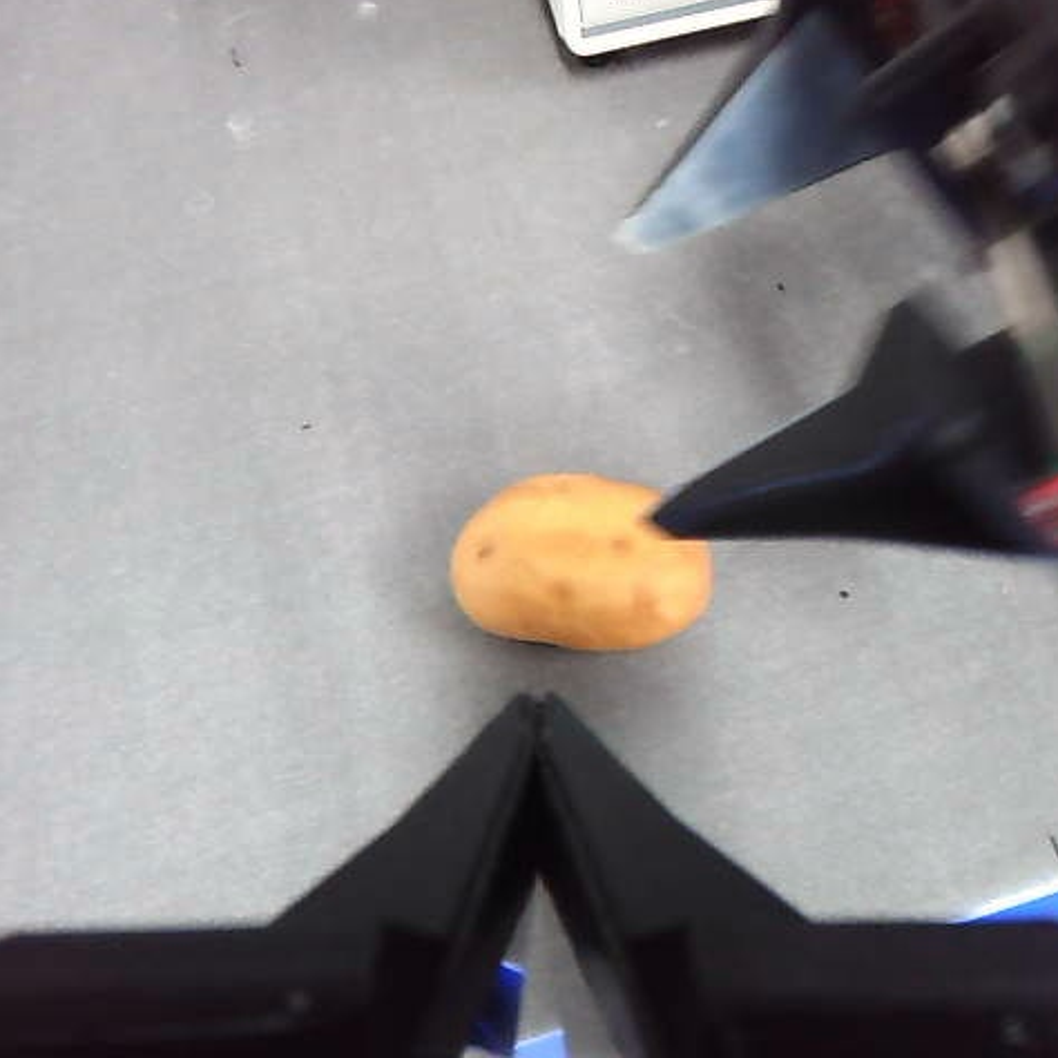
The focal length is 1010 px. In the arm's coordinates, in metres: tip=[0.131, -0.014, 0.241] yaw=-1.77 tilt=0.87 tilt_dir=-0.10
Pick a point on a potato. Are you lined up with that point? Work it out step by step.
Potato: at (559, 561)
Spot straight below the gripper: (621, 970)
Error right in the picture ≈ -0.012 m
Error up in the picture ≈ 0.111 m
Picture right, in the arm's axes = (cos(yaw), sin(yaw)) = (cos(-1.77), sin(-1.77)) = (-0.198, -0.980)
Picture up, in the arm's axes = (-sin(yaw), cos(yaw)) = (0.980, -0.198)
Move = error right × picture right + error up × picture up = -0.012 × (-0.198, -0.980) + 0.111 × (0.980, -0.198) = (0.111, -0.010) m
New position = tip + move = (0.131, -0.014) + (0.111, -0.010) = (0.242, -0.024) m
Length of the move = √(0.111² + (-0.010)²) = 0.111 m
Lined up (within 0.02 m)? 0.111 ≥ 0.02, so no
